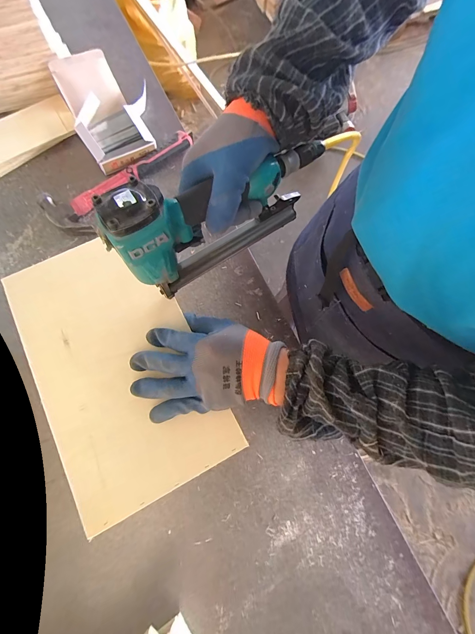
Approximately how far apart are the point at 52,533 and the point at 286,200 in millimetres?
589

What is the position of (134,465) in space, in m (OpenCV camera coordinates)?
(-0.122, 0.175, 0.341)

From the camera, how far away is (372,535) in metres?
0.45

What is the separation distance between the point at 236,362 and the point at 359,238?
190 millimetres

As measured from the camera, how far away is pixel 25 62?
1.883 feet

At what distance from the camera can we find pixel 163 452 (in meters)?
0.35

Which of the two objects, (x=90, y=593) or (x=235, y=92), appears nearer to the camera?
(x=235, y=92)

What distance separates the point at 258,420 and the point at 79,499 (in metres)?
0.27

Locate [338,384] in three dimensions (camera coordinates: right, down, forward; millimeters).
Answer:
(100, 67, 296)

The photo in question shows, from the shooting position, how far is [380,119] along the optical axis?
5.745 ft

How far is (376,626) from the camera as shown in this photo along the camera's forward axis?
416mm

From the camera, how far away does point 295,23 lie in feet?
0.83

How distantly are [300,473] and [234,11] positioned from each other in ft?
8.36

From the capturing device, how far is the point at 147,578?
414 millimetres

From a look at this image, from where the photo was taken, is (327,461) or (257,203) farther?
(327,461)

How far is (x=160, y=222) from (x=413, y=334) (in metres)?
0.31

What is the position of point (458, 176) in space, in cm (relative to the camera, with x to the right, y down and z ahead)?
(15.5, -9.9, 20.8)

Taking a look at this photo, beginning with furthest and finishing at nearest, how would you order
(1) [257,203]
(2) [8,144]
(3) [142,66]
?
(3) [142,66] > (2) [8,144] > (1) [257,203]

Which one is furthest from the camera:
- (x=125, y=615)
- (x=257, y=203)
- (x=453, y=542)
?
(x=453, y=542)

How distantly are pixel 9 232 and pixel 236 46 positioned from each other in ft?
6.60

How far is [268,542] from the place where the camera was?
0.43m

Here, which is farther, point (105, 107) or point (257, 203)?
point (105, 107)

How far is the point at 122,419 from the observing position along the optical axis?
35.4cm
